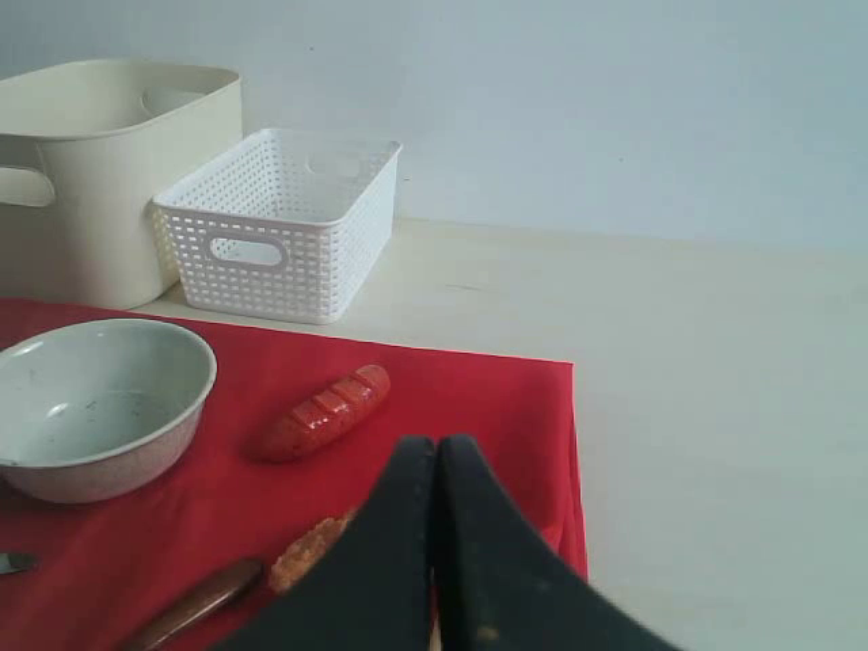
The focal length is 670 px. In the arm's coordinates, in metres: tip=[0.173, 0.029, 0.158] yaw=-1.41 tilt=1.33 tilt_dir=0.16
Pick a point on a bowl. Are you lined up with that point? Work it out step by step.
Bowl: pixel (95, 404)
Going straight down, the gripper lands: below the image
Error right in the image ≈ -0.198 m
Error up in the image ≈ 0.222 m
Image right, in the arm's axes = (cos(yaw), sin(yaw)) = (cos(-1.41), sin(-1.41)) = (0.160, -0.987)
Image up, in the arm's axes = (-sin(yaw), cos(yaw)) = (0.987, 0.160)
Move = error right * image right + error up * image up = -0.198 * (0.160, -0.987) + 0.222 * (0.987, 0.160) = (0.187, 0.231) m
Target = tip + move = (0.173, 0.029) + (0.187, 0.231) = (0.360, 0.260) m
Length of the move = sqrt(0.187^2 + 0.231^2) = 0.297 m
Lined up (within 0.02 m)? 0.297 >= 0.02, so no
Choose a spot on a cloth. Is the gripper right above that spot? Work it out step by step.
Cloth: pixel (461, 393)
Going straight down, the gripper lands: below the image
Error right in the image ≈ 0.024 m
Error up in the image ≈ 0.240 m
Image right, in the arm's axes = (cos(yaw), sin(yaw)) = (cos(-1.41), sin(-1.41)) = (0.160, -0.987)
Image up, in the arm's axes = (-sin(yaw), cos(yaw)) = (0.987, 0.160)
Move = error right * image right + error up * image up = 0.024 * (0.160, -0.987) + 0.240 * (0.987, 0.160) = (0.241, 0.015) m
Target = tip + move = (0.173, 0.029) + (0.241, 0.015) = (0.414, 0.044) m
Length of the move = sqrt(0.241^2 + 0.015^2) = 0.241 m
Lined up (within 0.02 m)? 0.241 >= 0.02, so no
